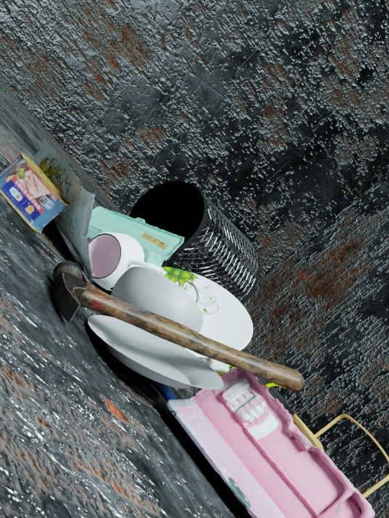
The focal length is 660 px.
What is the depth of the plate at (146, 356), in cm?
76.6
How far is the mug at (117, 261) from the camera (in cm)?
100.9
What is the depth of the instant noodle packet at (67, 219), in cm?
101.6
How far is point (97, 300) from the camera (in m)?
0.749
